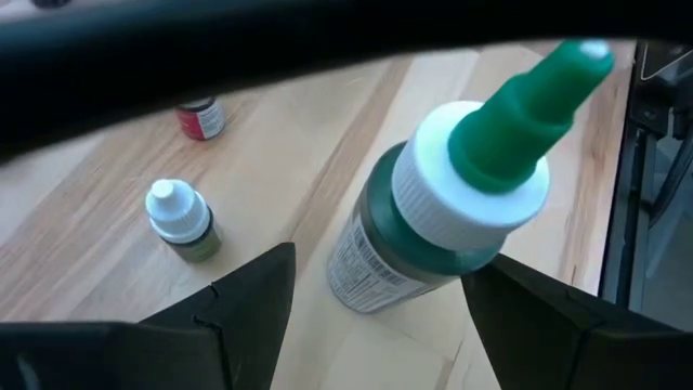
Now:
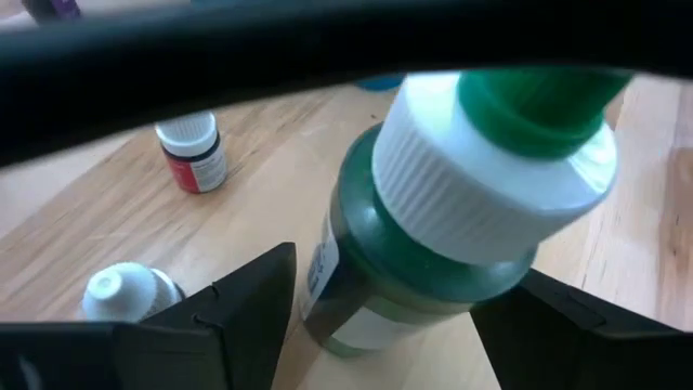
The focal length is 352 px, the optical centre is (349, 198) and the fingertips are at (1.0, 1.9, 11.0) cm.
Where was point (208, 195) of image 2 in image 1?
[211, 141]
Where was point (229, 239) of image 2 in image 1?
[233, 177]
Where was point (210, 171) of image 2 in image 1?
[212, 119]
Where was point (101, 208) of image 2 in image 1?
[128, 157]
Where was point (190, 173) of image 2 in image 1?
[196, 122]
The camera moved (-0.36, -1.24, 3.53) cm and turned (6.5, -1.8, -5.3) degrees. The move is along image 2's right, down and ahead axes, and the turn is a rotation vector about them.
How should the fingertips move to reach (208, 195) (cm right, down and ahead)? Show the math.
Same point in image 1: (211, 141)
Lens distortion: small
With the camera's turn undone = (211, 141) rotated by (-6.5, 1.8, 5.3) degrees = (229, 170)
Parallax in y = 170 − 195 = -25 px
Pixels from centre = 170 − 198 = -28 px
Depth = (focal length × move down − pixels from centre × move ahead) / parallax = (352 × (-1.24) − (-28) × 3.53) / (-25) = (-436.48 − (-98.84)) / (-25) = -337.64 / (-25) = 13.5 cm
Right of the camera = (x − centre x) × depth / focal length = (208 − 349) × 13.5 / 352 = -5.4 cm
Down from the camera = (y − centre y) × depth / focal length = (195 − 198) × 13.5 / 352 = -0.1 cm
Offset = (right, down, depth) − fingertips = (-5.4, -0.1, 13.5) − (1.0, 1.9, 11.0) = (-6.4, -2.0, 2.5) cm
Would the fingertips close on that exact spot? no
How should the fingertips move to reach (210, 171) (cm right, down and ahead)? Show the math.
Same point in image 1: (212, 119)
Lens distortion: small
With the camera's turn undone = (212, 119) rotated by (-6.5, 1.8, 5.3) degrees = (233, 149)
Parallax in x = 233 − 210 = 23 px
Pixels from centre = 233 − 349 = -116 px
Depth = (focal length × move right − pixels from centre × move ahead) / parallax = (352 × (-0.36) − (-116) × 3.53) / 23 = (-126.72 − (-409.48)) / 23 = 282.76 / 23 = 12.3 cm
Right of the camera = (x − centre x) × depth / focal length = (210 − 349) × 12.3 / 352 = -4.9 cm
Down from the camera = (y − centre y) × depth / focal length = (171 − 198) × 12.3 / 352 = -0.9 cm
Offset = (right, down, depth) − fingertips = (-4.9, -0.9, 12.3) − (1.0, 1.9, 11.0) = (-5.9, -2.8, 1.3) cm
Would the fingertips close on that exact spot? no
